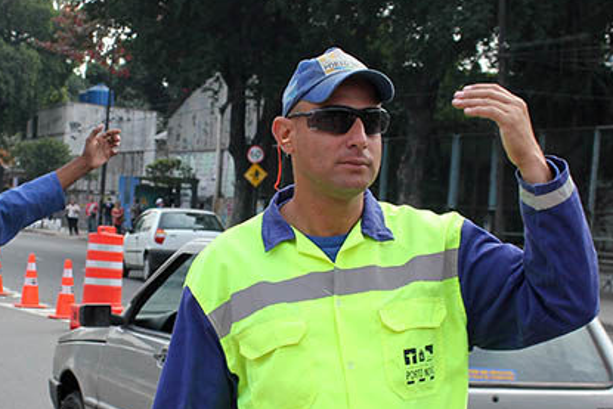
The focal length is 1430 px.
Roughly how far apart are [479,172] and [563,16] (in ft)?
13.5

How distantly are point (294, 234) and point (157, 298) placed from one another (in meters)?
4.71

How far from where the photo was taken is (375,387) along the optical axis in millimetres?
2689

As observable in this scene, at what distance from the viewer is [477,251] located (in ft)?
9.49

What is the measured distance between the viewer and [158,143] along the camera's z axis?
75730 millimetres

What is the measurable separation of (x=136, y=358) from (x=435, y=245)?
177 inches

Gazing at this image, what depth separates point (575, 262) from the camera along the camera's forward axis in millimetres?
2723

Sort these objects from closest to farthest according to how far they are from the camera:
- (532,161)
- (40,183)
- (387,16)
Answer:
(532,161)
(40,183)
(387,16)

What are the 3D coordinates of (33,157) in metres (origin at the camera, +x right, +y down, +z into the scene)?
(-14.36, -2.48, 74.75)

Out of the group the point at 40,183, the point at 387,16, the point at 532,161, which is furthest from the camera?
the point at 387,16

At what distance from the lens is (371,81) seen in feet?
9.36

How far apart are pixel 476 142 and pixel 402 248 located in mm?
32072

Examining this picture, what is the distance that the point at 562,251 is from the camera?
8.91 feet

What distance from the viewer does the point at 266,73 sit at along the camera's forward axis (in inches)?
1530

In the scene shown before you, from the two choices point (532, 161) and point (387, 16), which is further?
point (387, 16)

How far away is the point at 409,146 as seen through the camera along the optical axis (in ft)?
118

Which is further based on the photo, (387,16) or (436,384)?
(387,16)

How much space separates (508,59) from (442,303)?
29.9 meters

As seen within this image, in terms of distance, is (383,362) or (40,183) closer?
(383,362)

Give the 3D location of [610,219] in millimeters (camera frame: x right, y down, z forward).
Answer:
(6229, 313, 29542)

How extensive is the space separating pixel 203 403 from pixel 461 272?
0.58 meters

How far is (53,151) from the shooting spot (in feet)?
243

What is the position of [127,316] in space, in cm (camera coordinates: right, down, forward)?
(-96, 60, 760)
